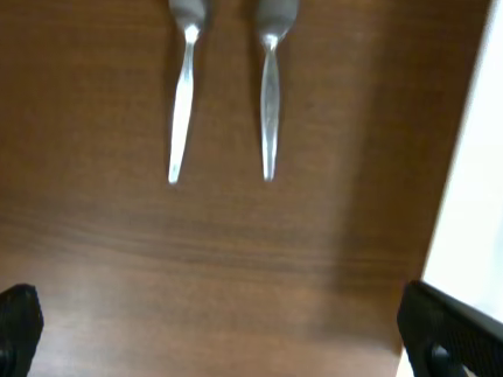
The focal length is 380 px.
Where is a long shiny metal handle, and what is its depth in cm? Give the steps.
Position in the image: (270, 88)
Opposite edges: (270, 47), (270, 180)
Size in the image = 180 − 47 = 133 px
True size ≈ 8.8 cm
Distance = focal length × true size ÷ size in the image = 380 × 8.8 ÷ 133 = 25.1 cm
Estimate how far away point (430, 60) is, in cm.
23.5
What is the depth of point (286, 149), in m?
0.259
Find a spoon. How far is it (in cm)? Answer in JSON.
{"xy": [277, 5], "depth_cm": 23.3}
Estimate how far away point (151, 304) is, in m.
0.296
